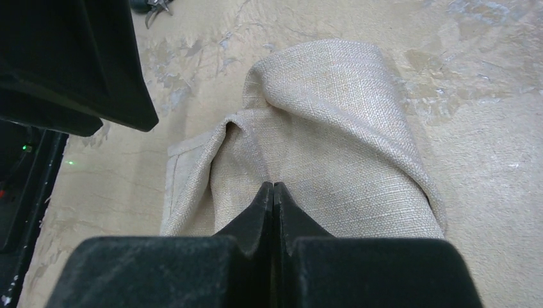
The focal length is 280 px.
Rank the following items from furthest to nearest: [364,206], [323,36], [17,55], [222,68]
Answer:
[222,68] > [323,36] > [364,206] > [17,55]

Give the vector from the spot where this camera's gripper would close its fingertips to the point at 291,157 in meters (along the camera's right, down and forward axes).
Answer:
(0.010, -0.016, 0.004)

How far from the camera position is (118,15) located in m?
0.128

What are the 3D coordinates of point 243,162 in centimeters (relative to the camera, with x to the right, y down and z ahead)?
(-1.9, 0.2, 15.7)

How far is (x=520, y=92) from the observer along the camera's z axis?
0.124 meters

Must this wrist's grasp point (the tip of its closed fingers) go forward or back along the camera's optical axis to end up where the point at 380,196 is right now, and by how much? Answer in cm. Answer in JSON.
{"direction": "back", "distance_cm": 2.9}

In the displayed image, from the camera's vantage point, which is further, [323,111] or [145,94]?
[145,94]

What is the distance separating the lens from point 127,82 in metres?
0.137

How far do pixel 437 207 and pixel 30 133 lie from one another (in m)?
0.370

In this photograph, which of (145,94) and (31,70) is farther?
(145,94)

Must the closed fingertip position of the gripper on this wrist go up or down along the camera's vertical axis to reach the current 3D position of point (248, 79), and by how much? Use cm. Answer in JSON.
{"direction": "up", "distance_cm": 6.1}

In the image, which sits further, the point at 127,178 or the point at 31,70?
the point at 127,178

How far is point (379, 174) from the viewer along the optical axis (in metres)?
0.122

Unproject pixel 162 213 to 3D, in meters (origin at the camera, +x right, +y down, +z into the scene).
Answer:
(-0.079, 0.038, 0.192)

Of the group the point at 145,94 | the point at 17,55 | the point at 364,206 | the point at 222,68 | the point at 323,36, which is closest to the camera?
the point at 17,55

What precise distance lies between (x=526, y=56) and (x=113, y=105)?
19.5 cm

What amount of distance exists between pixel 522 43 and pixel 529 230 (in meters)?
0.088

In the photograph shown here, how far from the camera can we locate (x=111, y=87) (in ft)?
0.420

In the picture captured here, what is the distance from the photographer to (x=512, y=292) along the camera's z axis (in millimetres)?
102

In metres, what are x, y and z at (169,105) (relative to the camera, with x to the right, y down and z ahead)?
(-0.091, -0.045, 0.234)

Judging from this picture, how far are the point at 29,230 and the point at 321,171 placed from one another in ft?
0.925

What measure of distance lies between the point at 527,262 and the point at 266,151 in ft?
0.402

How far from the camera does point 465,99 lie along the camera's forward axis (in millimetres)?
133

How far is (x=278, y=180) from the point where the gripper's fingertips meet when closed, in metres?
0.006

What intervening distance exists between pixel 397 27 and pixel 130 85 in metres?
0.153

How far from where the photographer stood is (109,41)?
0.126 metres

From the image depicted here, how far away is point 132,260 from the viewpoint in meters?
0.033
